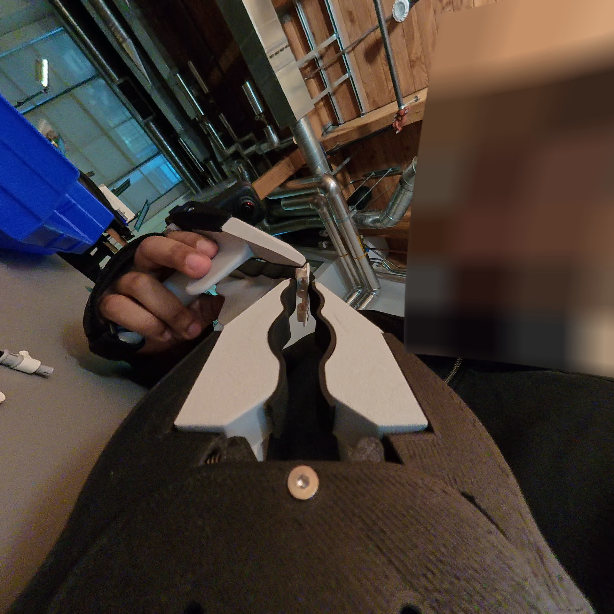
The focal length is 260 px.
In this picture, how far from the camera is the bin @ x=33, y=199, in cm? 21.5 cm
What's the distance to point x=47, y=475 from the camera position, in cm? 10.3 cm
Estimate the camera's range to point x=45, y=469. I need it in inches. 4.1 in
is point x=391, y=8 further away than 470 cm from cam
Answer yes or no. no
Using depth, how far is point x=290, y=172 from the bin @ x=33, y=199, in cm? 318.1 cm
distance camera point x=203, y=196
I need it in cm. 482.0 cm
